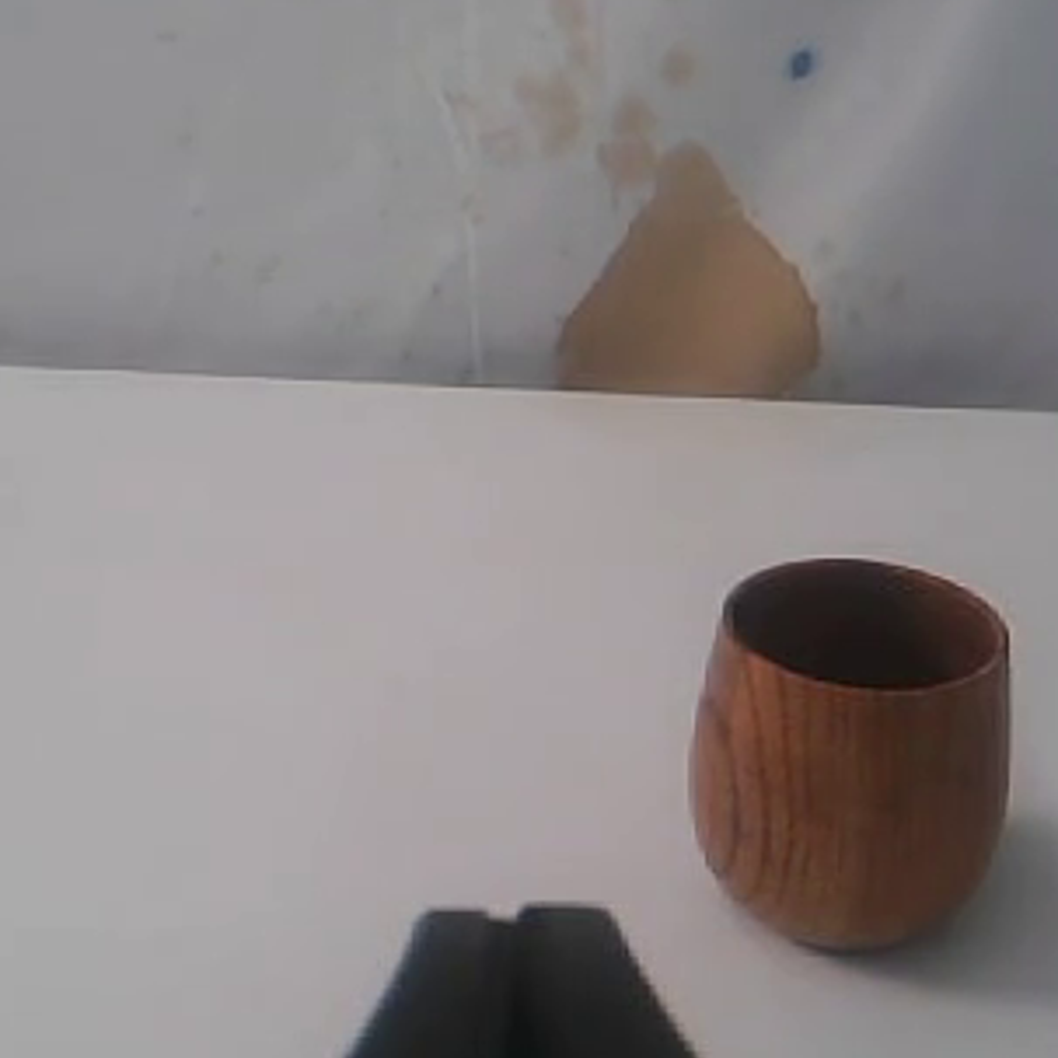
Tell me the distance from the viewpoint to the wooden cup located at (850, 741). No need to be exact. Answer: It's about 38 centimeters away.
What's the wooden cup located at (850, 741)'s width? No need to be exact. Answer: Approximately 7 centimeters.
